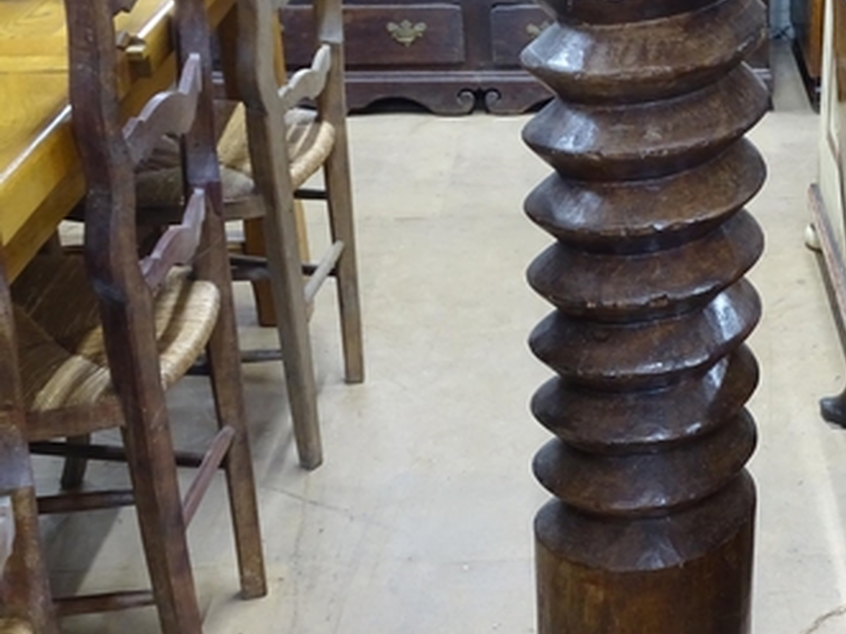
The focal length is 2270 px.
Question: So how far is the turned column shaft @ (642, 302) from the chair leg @ (233, 420)?
Answer: About 70 cm

Question: Guess the length of the chair leg @ (233, 420).
Answer: About 43 cm

Question: How far does the camera sit from the turned column shaft @ (642, 302)?
Answer: About 201 cm

